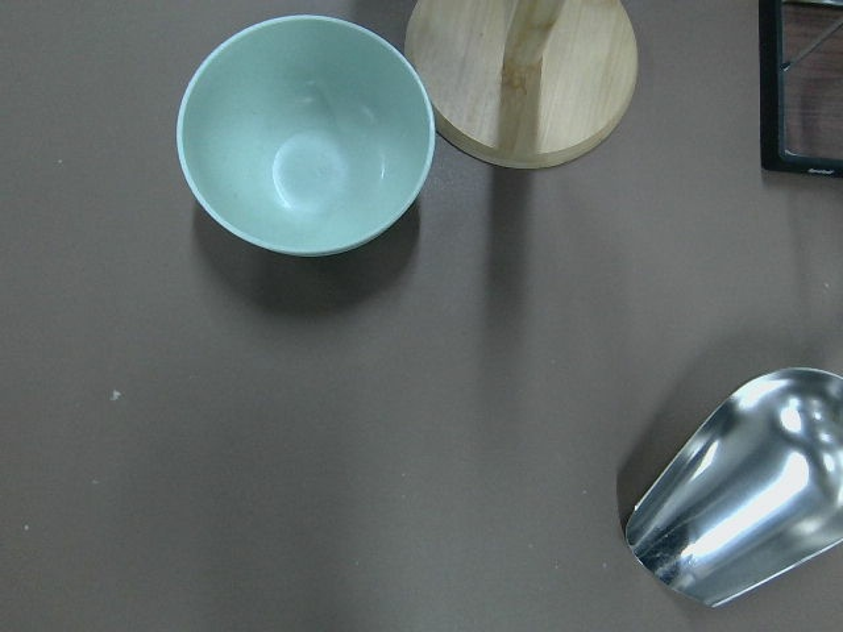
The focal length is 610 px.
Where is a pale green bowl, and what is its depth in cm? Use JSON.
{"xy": [307, 131], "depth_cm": 36.8}
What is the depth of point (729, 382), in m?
0.370
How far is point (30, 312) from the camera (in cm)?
35.1
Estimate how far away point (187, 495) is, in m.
0.340
